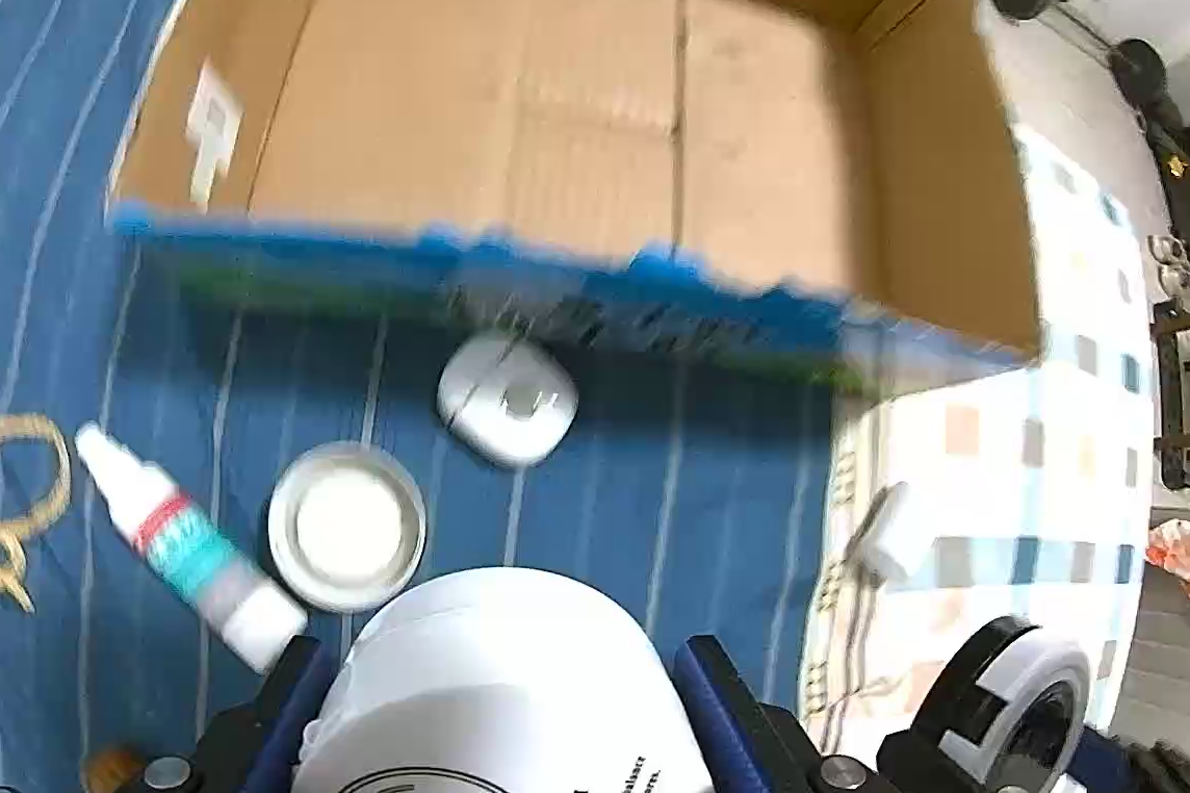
Q: Sweeping across the image from its left edge, which of the dropper bottle at pixel column 190, row 545 or the white cream jar would the gripper draw level with first?
A: the dropper bottle
Q: Tap the white cream jar on its side nearest the dropper bottle at pixel column 190, row 545. Does it scoot left or right as the camera sees it?
A: right
Q: With columns numbered from the right edge, is the column shift that would bring the small round tin at pixel column 346, row 525 to the centre positive or negative?
A: negative
